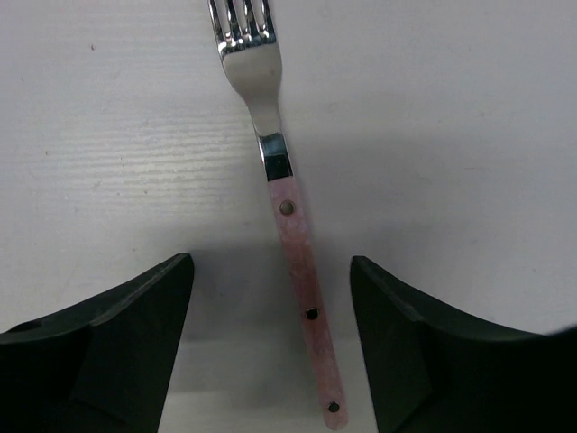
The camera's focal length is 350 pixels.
What distance separates the fork near (279, 170) from the camera?

14.0 centimeters

If you stretched a string from the fork near (279, 170) straight to the spot at (226, 261), how long would it be?

4.4 centimeters

How far back from the lens is the spot at (70, 200)?

14.1 centimeters

For this image, is the spot at (528, 101) less than 7.4 centimeters away from the camera?

no

How far back from the lens is the spot at (495, 179)?

15.4 centimeters

